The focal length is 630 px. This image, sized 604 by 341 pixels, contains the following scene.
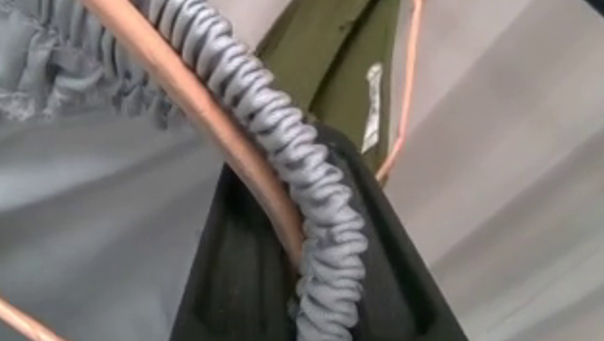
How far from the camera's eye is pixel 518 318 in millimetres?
1158

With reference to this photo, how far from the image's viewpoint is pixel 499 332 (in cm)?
119.2

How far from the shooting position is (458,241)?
1166 mm

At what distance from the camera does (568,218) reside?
1043 mm

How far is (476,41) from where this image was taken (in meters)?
1.025

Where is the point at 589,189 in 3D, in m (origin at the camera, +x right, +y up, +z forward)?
(0.437, -0.029, 1.008)

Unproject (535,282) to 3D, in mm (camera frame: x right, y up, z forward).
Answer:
(394, -190, 1113)

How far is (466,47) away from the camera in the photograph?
40.95 inches

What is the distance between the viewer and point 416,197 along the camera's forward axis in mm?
1195

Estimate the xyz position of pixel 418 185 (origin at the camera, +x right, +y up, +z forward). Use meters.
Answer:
(0.209, -0.028, 1.182)

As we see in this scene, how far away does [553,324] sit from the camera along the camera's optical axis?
1.126 m

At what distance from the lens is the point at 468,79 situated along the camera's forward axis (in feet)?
3.461
